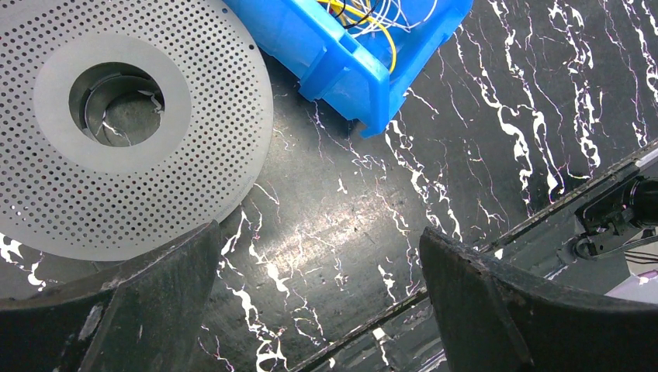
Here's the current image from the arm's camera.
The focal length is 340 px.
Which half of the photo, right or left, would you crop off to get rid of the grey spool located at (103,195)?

left

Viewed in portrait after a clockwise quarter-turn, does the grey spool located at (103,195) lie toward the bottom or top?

top

